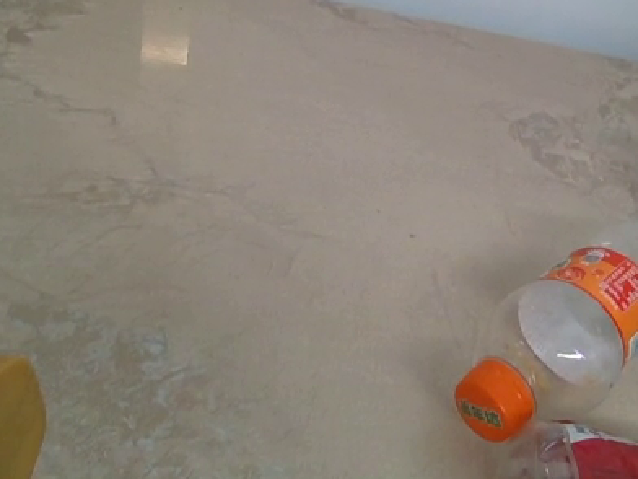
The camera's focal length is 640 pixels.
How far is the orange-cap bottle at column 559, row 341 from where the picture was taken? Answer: 288 millimeters
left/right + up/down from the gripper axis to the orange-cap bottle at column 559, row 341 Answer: Right: 96 millimeters, down: 134 millimeters
